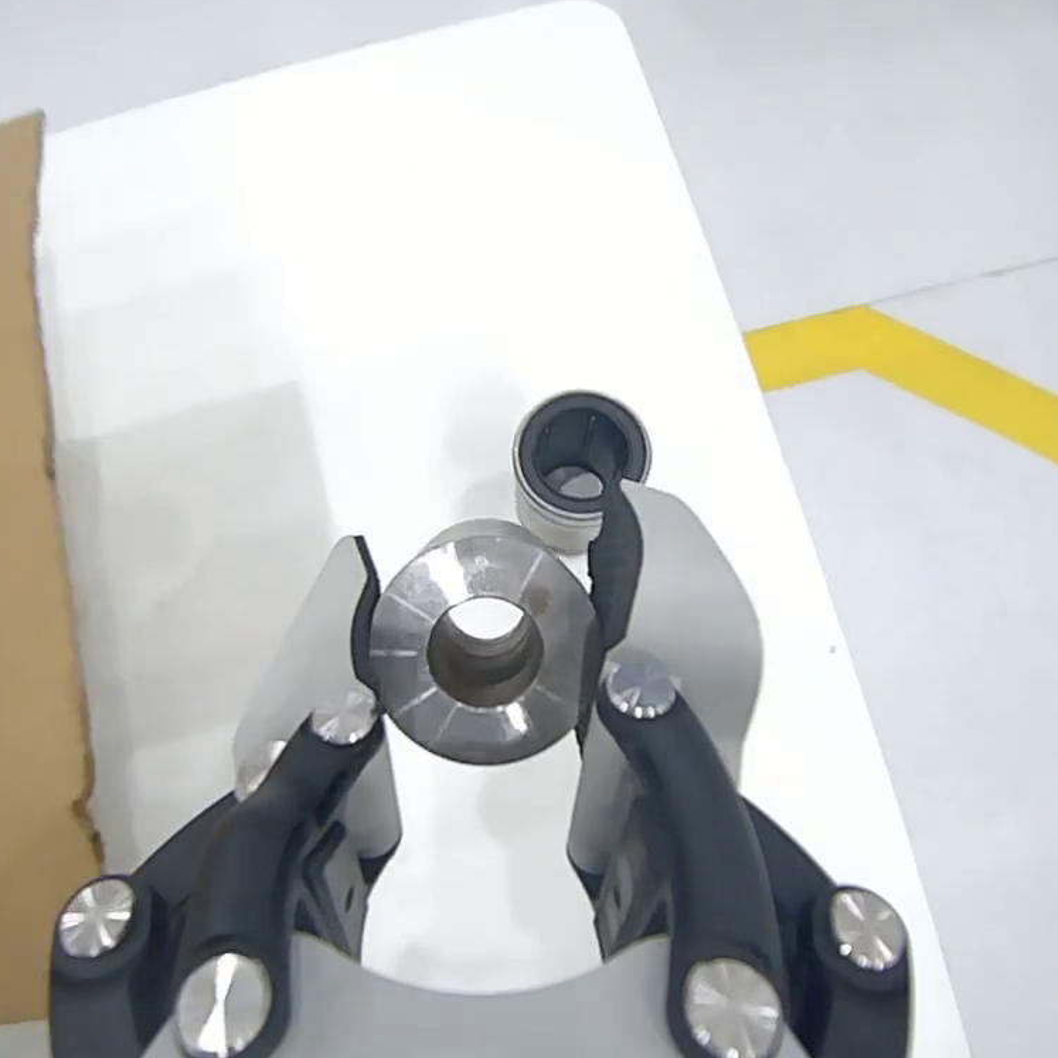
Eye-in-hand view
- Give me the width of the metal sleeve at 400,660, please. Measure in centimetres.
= 3.5
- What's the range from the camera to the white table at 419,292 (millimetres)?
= 347
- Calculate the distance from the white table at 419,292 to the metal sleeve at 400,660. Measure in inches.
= 11.3
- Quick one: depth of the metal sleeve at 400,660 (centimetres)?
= 10.3
